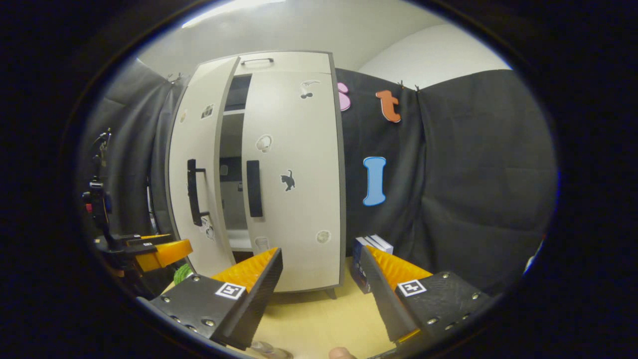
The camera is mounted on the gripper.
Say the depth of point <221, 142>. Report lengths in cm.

59.2

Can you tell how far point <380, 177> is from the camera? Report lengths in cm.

90.1

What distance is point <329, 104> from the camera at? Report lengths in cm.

41.3

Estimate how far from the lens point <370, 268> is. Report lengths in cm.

10.9

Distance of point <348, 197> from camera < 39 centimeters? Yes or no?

no

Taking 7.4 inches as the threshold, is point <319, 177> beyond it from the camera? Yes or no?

yes

